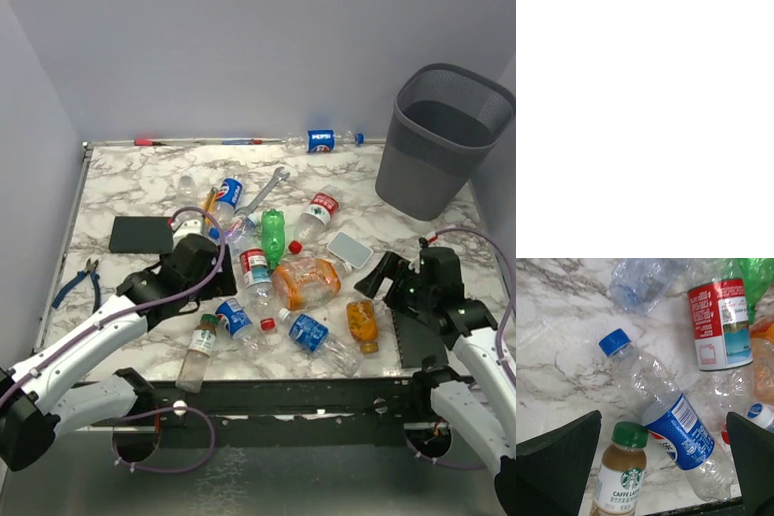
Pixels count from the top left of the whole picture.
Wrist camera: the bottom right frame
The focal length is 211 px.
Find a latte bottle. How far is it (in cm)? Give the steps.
Position in the image: (620, 473)
Opposite edges: (600, 466), (643, 476)
Span in pixels = √((643 − 600)² + (476 − 466)²) = 44 px
Real span ≈ 4.9 cm
Depth = focal length × real span / span in pixels = 211 × 4.9 / 44 = 23.5 cm
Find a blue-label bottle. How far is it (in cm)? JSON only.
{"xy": [679, 438], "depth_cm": 22.6}
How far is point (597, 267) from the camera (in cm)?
23.6
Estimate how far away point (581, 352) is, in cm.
24.4
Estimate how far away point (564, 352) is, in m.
0.240
